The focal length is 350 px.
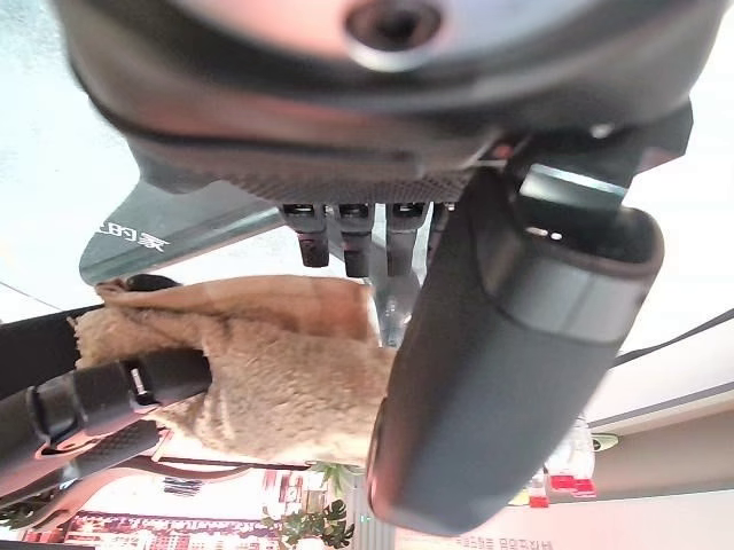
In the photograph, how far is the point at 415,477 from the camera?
8.8 centimetres

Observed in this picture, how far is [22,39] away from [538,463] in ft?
1.233

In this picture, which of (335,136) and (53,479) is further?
(53,479)

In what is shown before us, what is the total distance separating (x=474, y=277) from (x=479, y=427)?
0.110ft

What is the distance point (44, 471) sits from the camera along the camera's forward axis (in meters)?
0.149

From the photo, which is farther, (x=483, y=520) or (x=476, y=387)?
(x=483, y=520)

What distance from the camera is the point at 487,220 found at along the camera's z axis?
6.0 cm

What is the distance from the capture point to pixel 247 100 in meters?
0.048

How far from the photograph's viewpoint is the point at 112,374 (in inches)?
5.79

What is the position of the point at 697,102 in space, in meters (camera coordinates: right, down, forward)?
(0.235, -0.142, 0.256)

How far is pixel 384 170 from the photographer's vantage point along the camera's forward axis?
0.205 feet

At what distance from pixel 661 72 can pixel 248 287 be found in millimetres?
164

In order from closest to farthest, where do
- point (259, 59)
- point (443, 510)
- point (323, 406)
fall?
point (259, 59) < point (443, 510) < point (323, 406)

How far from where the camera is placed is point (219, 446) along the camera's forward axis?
0.167 metres

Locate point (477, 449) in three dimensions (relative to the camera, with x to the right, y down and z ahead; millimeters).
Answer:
(21, 35, 78)

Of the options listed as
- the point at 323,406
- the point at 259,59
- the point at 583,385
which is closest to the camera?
the point at 259,59

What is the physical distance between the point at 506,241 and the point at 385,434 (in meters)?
0.063

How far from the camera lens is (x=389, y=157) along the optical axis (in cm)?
5.9

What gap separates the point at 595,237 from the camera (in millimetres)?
57

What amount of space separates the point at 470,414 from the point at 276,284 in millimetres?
125

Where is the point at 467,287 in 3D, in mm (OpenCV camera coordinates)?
(15, -1, 63)

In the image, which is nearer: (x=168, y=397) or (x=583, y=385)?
(x=583, y=385)
